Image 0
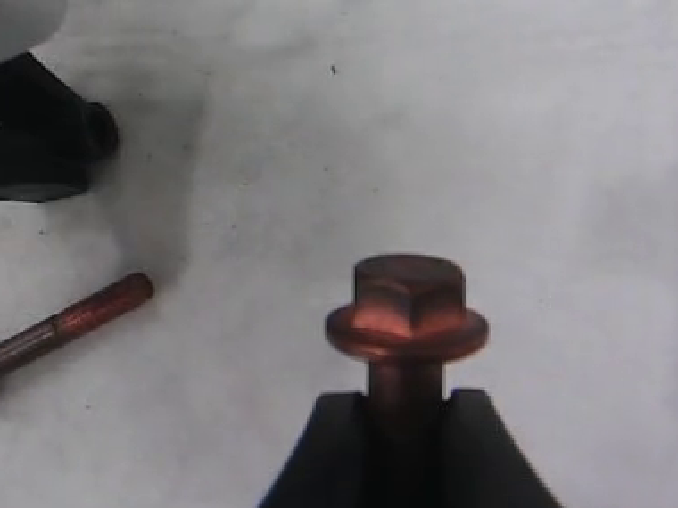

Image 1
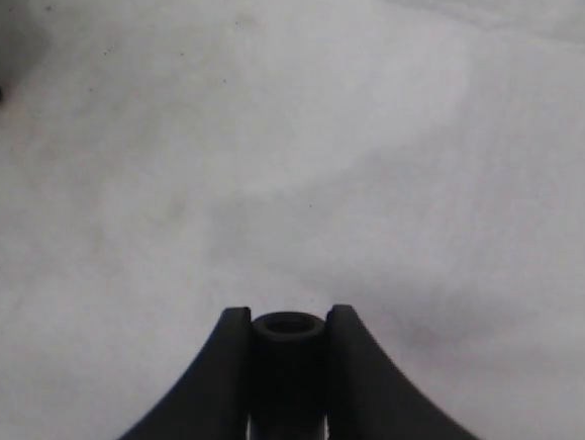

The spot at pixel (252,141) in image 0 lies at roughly 0.259 m from the camera.
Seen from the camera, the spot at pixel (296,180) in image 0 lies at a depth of 0.255 m.
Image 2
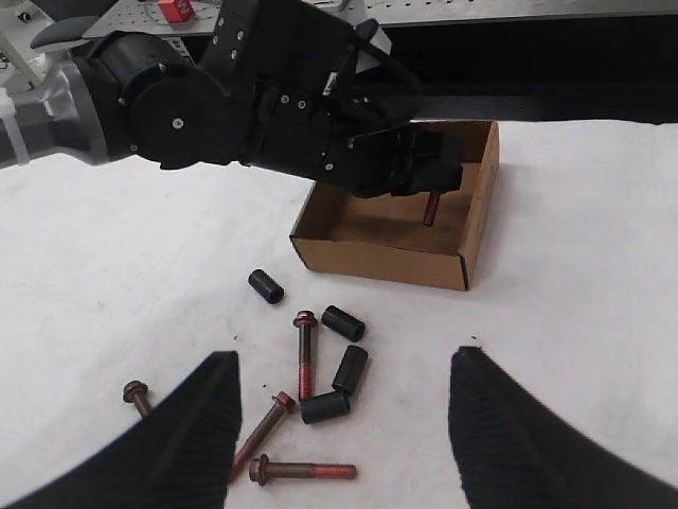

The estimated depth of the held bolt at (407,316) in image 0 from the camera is 0.096 m.
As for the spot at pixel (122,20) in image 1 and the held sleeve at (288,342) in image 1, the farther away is the spot at pixel (122,20) in image 1.
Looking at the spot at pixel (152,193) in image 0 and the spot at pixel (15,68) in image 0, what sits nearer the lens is the spot at pixel (15,68) in image 0.
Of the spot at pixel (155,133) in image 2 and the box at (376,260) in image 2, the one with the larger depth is the box at (376,260) in image 2.
